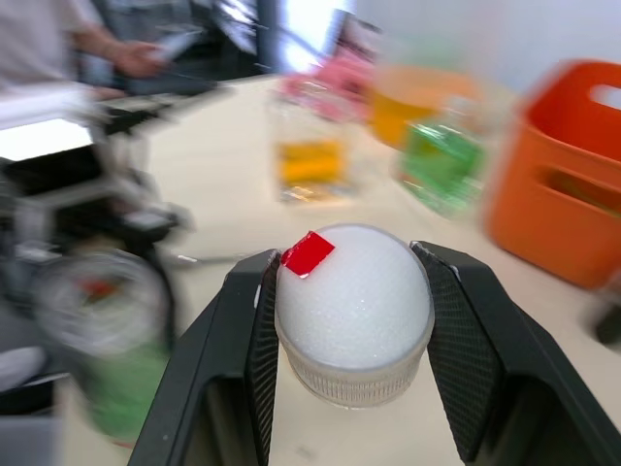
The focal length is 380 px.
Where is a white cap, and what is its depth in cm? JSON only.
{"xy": [354, 309], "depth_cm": 8.1}
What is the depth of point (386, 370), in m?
0.076
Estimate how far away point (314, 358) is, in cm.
7.9
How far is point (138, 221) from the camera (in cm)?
20.6
